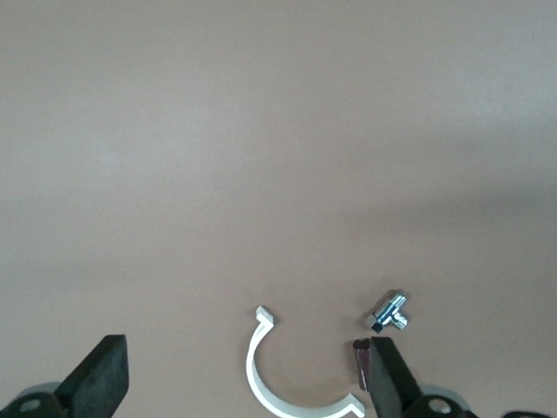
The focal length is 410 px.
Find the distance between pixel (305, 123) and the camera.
51.7 cm
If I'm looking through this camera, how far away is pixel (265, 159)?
52.7 cm
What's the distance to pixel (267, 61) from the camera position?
50.8 cm
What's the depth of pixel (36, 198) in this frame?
55.8 cm
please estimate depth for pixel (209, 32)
50.8 cm
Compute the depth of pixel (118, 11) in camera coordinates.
51.2 cm
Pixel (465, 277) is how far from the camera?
53.2 cm
